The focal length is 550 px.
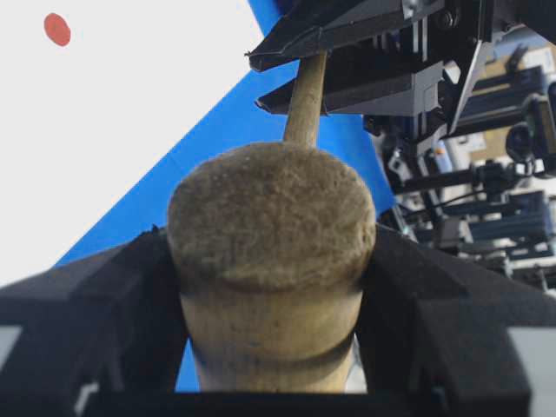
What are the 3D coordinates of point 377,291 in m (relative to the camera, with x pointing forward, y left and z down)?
(0.115, -0.023, 0.018)

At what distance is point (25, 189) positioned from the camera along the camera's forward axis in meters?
0.323

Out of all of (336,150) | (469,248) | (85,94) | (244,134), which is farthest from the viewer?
(469,248)

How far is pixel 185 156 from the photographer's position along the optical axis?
0.454 meters

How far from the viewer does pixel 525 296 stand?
0.305 feet

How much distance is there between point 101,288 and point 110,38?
338mm

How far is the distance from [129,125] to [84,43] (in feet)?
0.208

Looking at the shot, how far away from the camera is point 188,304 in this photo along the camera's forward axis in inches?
4.27

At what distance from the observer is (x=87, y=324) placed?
0.296ft

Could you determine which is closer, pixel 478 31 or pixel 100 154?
pixel 478 31

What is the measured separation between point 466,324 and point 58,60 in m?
0.328

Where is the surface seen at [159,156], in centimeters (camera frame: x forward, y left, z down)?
(42.2, 8.3, -3.7)

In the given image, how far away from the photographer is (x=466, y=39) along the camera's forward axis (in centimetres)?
26.4

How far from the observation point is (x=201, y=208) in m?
0.105

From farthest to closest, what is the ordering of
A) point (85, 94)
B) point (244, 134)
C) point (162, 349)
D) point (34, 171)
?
1. point (244, 134)
2. point (85, 94)
3. point (34, 171)
4. point (162, 349)

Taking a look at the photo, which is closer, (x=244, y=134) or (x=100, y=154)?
(x=100, y=154)

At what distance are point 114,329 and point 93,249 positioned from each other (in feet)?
0.935

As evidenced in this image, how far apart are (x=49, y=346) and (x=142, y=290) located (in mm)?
20

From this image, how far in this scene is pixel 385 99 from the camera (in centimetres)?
26.3

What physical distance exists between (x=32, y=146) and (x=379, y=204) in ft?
1.763

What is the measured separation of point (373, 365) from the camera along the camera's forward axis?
12.3cm

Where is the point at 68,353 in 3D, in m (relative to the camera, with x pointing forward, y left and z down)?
(0.090, 0.033, 0.024)

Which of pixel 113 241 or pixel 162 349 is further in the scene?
pixel 113 241
